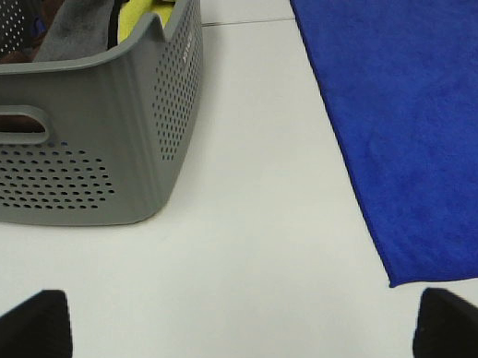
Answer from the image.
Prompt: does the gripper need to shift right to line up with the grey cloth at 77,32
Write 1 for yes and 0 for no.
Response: 0

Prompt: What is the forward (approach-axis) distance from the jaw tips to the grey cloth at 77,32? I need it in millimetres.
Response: Still 383 millimetres.

